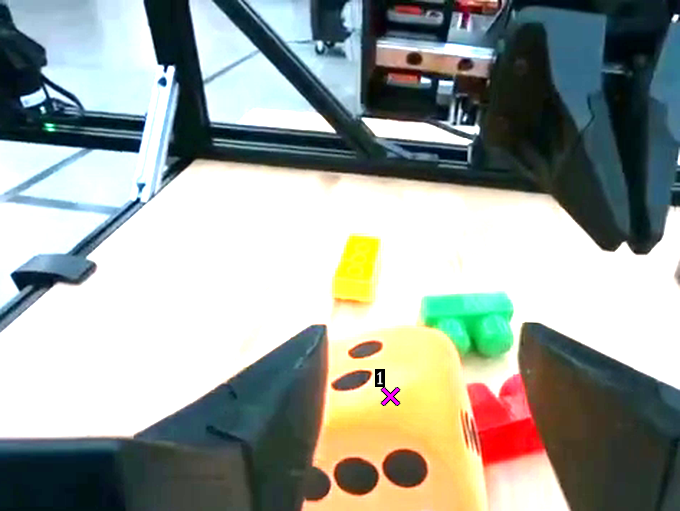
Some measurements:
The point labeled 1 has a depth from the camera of 174 mm.
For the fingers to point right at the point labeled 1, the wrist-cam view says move down.
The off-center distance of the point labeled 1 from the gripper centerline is 6 mm to the left.
